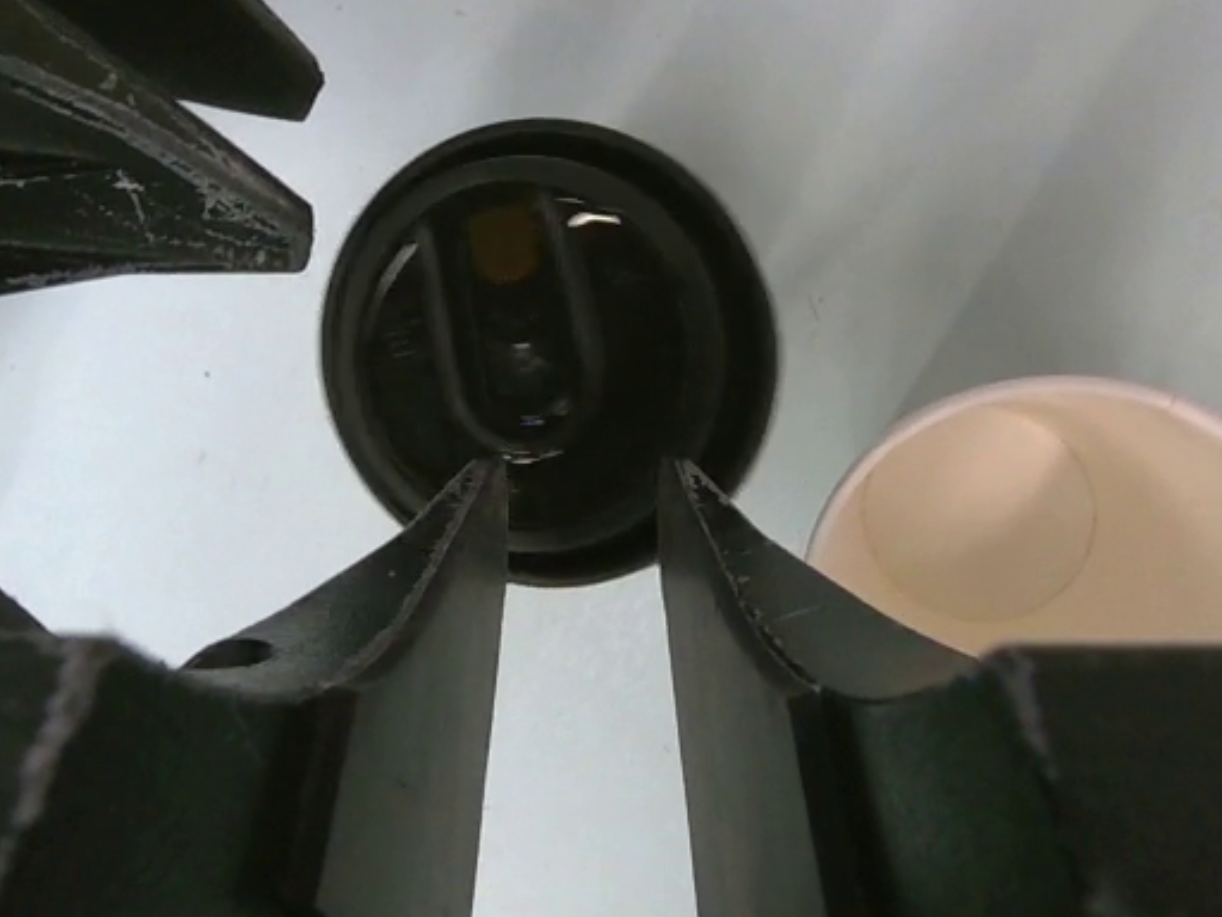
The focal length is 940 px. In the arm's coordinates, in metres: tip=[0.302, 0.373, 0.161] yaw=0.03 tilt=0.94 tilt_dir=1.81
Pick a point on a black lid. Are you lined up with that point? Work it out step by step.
Black lid: at (547, 306)
Spot straight below the gripper: (608, 471)
Gap right in the picture ≈ -0.009 m
Gap up in the picture ≈ 0.028 m
Picture right, in the arm's axes = (cos(yaw), sin(yaw)) = (cos(0.03), sin(0.03)) = (1.000, 0.030)
Picture up, in the arm's axes = (-sin(yaw), cos(yaw)) = (-0.030, 1.000)
Move = gap right * picture right + gap up * picture up = -0.009 * (1.000, 0.030) + 0.028 * (-0.030, 1.000) = (-0.010, 0.028) m
New position = tip + move = (0.302, 0.373) + (-0.010, 0.028) = (0.292, 0.401) m
Distance to move = sqrt((-0.010)^2 + 0.028^2) = 0.030 m
Lined up (within 0.02 m)? 0.030 >= 0.02, so no
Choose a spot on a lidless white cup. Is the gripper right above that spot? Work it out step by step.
Lidless white cup: at (1058, 509)
Spot straight below the gripper: (608, 471)
Gap right in the picture ≈ 0.095 m
Gap up in the picture ≈ -0.019 m
Picture right, in the arm's axes = (cos(yaw), sin(yaw)) = (cos(0.03), sin(0.03)) = (1.000, 0.030)
Picture up, in the arm's axes = (-sin(yaw), cos(yaw)) = (-0.030, 1.000)
Move = gap right * picture right + gap up * picture up = 0.095 * (1.000, 0.030) + (-0.019) * (-0.030, 1.000) = (0.096, -0.016) m
New position = tip + move = (0.302, 0.373) + (0.096, -0.016) = (0.398, 0.357) m
Distance to move = sqrt(0.096^2 + (-0.016)^2) = 0.097 m
Lined up (within 0.02 m)? 0.097 >= 0.02, so no
